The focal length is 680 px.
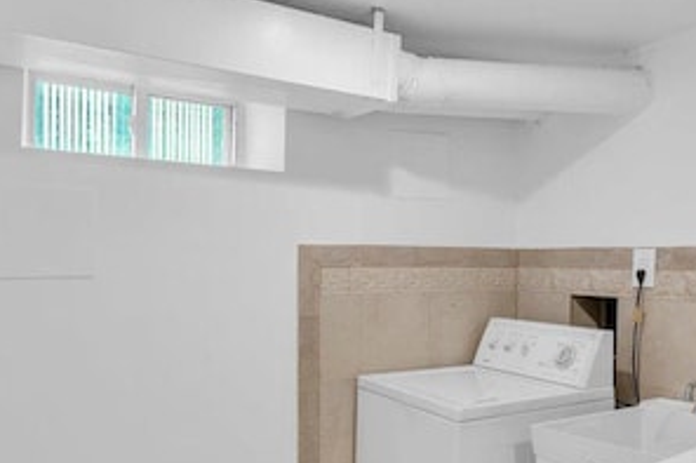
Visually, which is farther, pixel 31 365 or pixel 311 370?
pixel 311 370

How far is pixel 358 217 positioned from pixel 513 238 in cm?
77

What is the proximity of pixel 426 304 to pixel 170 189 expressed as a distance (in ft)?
3.51

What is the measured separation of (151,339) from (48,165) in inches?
23.3

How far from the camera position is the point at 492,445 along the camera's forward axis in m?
1.99

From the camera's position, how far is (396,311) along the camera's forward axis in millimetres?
2615

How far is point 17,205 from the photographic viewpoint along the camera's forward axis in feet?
6.60

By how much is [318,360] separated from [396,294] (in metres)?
0.40

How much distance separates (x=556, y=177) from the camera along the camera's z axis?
2.70m

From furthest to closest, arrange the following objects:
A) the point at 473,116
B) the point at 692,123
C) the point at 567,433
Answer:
the point at 473,116, the point at 692,123, the point at 567,433

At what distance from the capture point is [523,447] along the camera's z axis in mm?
2045

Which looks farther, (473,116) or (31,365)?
(473,116)

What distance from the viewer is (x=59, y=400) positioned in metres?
2.06

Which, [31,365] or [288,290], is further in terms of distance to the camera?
[288,290]

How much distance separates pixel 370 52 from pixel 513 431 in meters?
1.25

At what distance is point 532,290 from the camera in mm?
2801

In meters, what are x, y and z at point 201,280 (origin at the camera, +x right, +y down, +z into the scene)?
(-0.46, 0.16, 2.26)

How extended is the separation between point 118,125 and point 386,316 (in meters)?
1.14

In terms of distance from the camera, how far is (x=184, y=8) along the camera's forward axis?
183 centimetres

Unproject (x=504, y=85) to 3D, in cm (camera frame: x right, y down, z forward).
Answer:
(54, -49, 228)

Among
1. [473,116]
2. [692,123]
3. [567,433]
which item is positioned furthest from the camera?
[473,116]

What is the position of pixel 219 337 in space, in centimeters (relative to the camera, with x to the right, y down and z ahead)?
(-41, 35, 229)

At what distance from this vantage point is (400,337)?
2.61m
